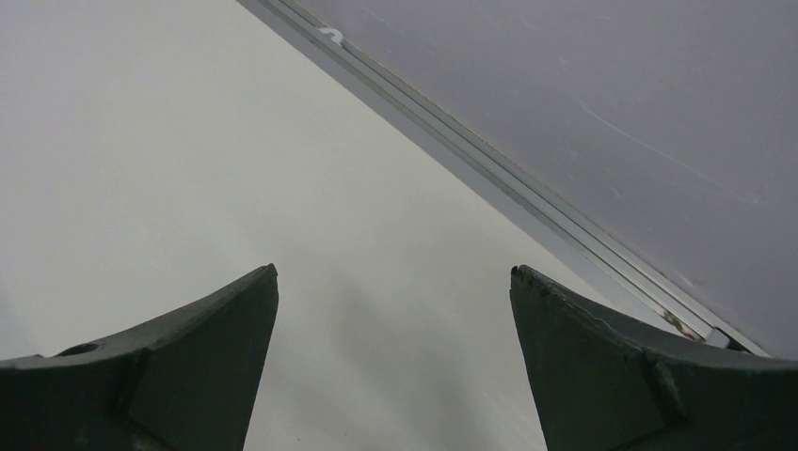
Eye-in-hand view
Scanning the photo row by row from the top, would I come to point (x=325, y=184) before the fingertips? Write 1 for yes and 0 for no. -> 1.
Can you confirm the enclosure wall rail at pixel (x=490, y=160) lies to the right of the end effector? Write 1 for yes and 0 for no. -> 1
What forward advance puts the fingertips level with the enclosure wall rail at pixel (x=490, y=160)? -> Roughly 166 millimeters ahead of the tips.
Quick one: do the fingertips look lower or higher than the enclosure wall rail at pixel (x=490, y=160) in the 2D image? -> In the 2D image, the fingertips appear lower than the enclosure wall rail at pixel (x=490, y=160).
